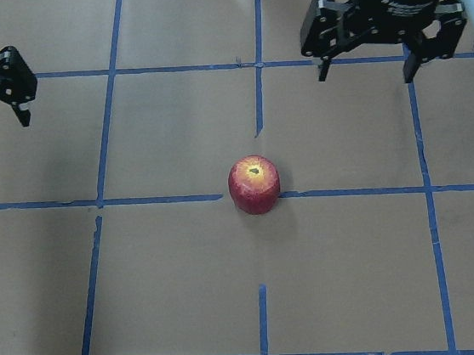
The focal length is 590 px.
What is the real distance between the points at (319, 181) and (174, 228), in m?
0.226
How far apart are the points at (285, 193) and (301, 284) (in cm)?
13.8
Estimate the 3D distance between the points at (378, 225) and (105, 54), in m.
0.536
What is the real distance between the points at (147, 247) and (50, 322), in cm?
16.8
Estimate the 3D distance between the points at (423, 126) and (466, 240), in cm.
19.2
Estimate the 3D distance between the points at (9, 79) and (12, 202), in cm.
30.2
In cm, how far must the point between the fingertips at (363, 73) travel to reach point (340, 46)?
7.7
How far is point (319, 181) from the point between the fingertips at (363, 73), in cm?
27.3
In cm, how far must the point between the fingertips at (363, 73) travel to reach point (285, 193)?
27.6
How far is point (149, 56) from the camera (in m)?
0.997
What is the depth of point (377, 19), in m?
0.512
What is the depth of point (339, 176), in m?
0.892
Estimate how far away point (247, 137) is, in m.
0.922
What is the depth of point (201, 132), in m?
0.939
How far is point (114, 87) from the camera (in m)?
0.984
